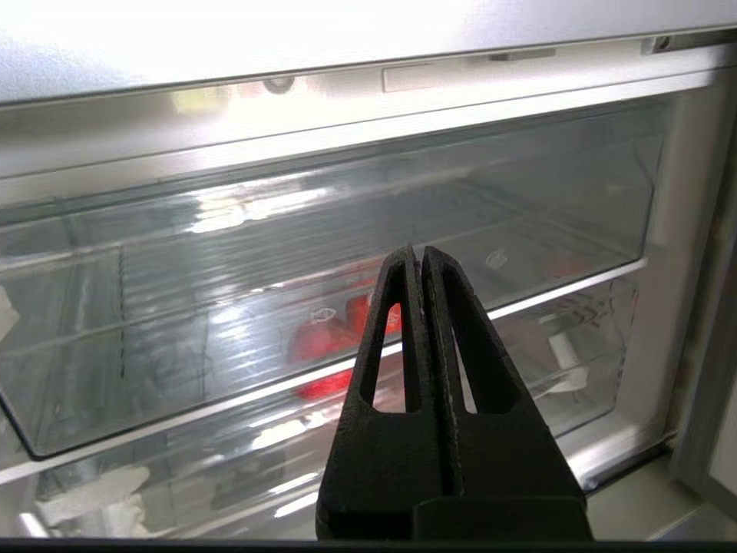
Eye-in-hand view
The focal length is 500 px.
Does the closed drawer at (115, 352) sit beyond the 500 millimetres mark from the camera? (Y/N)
N

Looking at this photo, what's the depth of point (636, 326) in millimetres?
402 millimetres

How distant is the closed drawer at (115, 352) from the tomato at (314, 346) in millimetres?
110 millimetres

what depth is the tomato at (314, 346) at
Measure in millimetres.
308 millimetres

